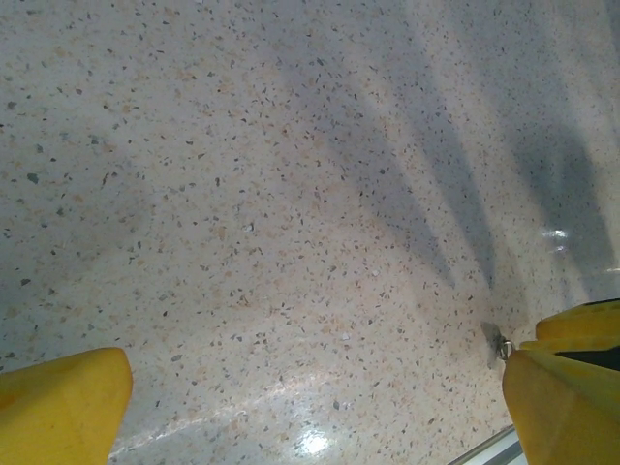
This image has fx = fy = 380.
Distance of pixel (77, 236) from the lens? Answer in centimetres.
roughly 15.1 cm
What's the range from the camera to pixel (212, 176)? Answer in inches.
roughly 7.1 in
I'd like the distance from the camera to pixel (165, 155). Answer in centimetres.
roughly 17.1 cm
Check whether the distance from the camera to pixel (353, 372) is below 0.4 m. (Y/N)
Y
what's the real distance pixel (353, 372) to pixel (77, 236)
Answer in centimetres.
roughly 15.1 cm
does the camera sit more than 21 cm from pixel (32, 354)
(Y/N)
N
